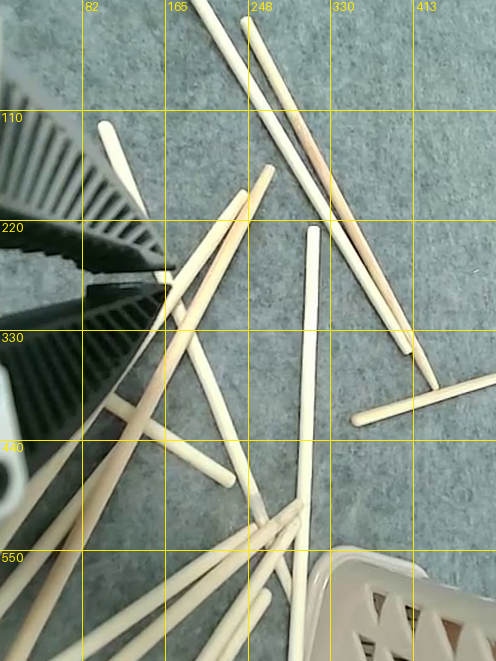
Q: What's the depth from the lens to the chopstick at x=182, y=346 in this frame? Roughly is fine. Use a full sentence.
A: The distance from the camera to the chopstick at x=182, y=346 is 182 mm.
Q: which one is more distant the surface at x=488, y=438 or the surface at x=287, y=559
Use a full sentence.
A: Checking the surface at x=488, y=438 against the surface at x=287, y=559, the farther from the camera turns out to be the surface at x=488, y=438.
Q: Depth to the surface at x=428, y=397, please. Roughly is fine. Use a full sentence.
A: The z-distance from the camera to the surface at x=428, y=397 is 236 mm.
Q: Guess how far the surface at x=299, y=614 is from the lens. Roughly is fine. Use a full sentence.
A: From the lens, the surface at x=299, y=614 is about 190 mm away.
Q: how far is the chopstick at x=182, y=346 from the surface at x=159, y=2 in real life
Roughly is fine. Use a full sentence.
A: The actual distance between the surface at x=159, y=2 and the chopstick at x=182, y=346 is close to 127 mm.
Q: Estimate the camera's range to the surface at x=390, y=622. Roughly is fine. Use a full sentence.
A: The camera is separated from the surface at x=390, y=622 by 168 mm.
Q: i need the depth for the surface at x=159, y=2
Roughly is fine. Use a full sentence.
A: From the lens, the surface at x=159, y=2 is about 199 mm away.
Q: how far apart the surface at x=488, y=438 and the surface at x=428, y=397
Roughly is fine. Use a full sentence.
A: A straight line from the surface at x=488, y=438 to the surface at x=428, y=397 would be 43 mm long.
